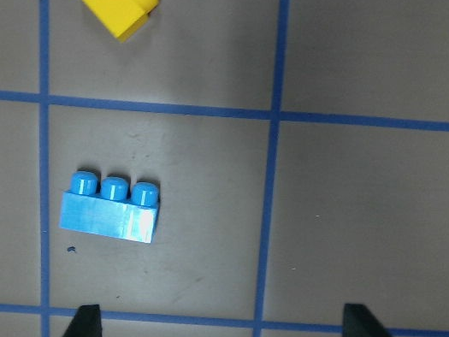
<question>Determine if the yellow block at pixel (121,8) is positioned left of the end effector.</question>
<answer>yes</answer>
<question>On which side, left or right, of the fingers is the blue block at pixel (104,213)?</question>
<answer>left</answer>
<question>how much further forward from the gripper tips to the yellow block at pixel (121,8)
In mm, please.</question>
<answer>about 229 mm</answer>
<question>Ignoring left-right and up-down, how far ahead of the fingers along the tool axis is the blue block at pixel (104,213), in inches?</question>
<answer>about 9.4 in</answer>
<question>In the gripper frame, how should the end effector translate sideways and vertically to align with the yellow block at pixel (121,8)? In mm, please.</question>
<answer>left: 81 mm, then up: 182 mm</answer>
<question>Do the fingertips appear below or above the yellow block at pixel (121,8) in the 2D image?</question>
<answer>below</answer>
